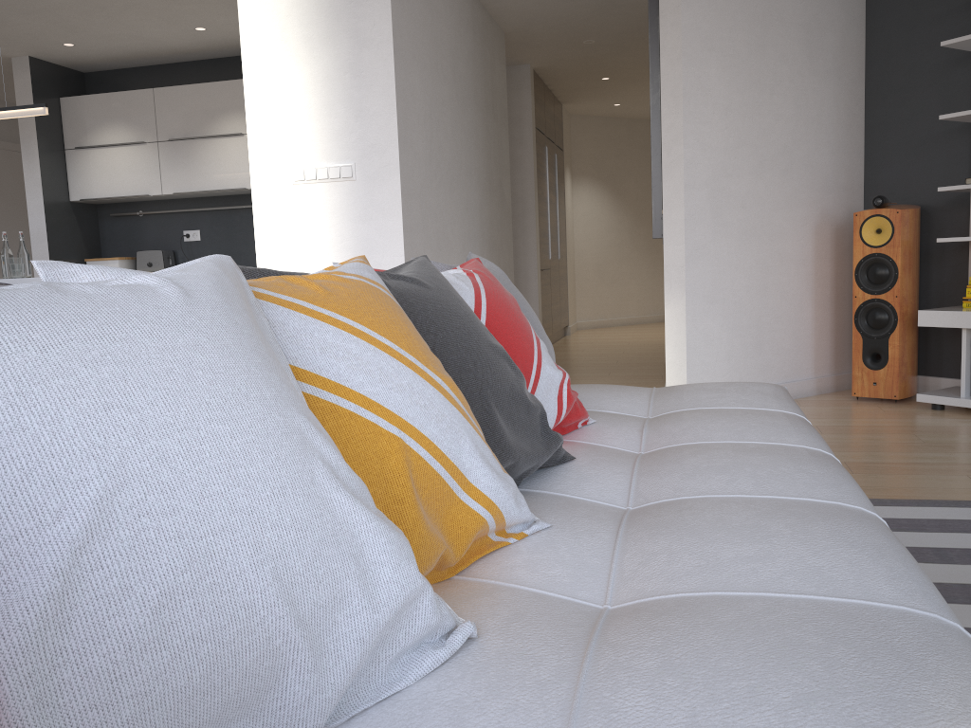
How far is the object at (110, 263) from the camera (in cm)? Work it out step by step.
Endpoints: (85, 262), (136, 262)
Actual size ≈ 41.2 cm
Size in the image = 136 - 85 = 51 px
Focal length ≈ 840 px
Depth = focal length · actual size / size in the image = 840 · 41.2 / 51 = 678.6 cm
